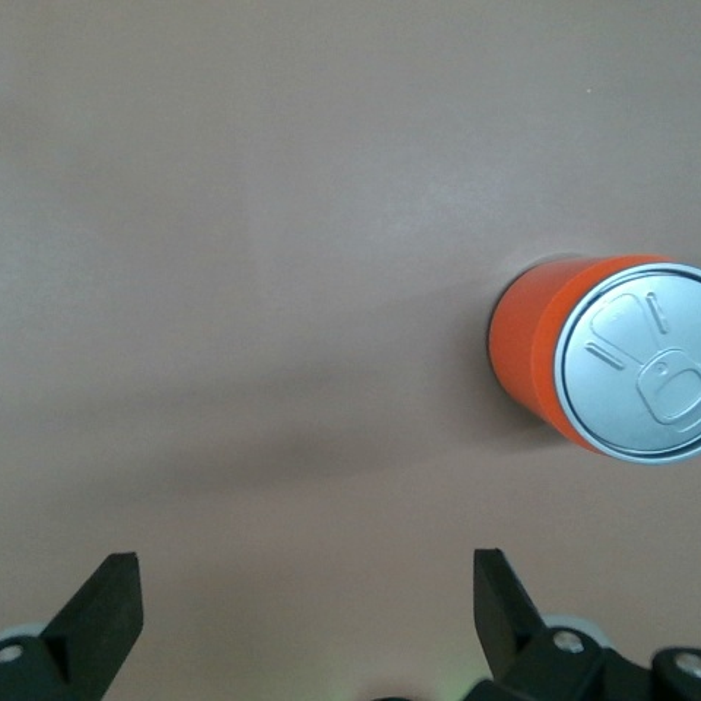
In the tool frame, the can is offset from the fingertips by 24.5 centimeters right, 2.7 centimeters up and 29.3 centimeters forward.
